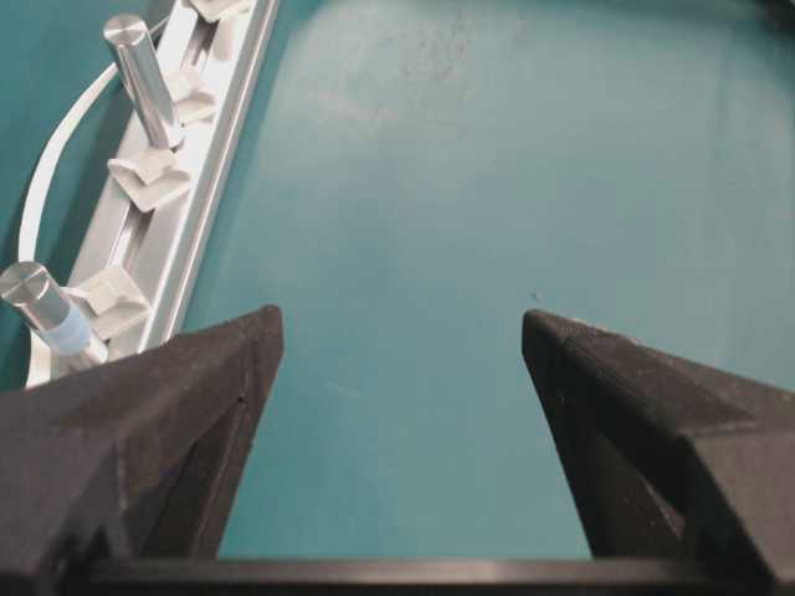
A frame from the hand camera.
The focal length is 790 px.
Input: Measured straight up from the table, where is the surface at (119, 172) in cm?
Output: Its height is 3.8 cm.
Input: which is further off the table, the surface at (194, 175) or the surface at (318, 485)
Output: The surface at (194, 175) is higher.
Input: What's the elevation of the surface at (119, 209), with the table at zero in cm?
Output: Its height is 3.3 cm.
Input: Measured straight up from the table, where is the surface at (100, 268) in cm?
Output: Its height is 3.3 cm.
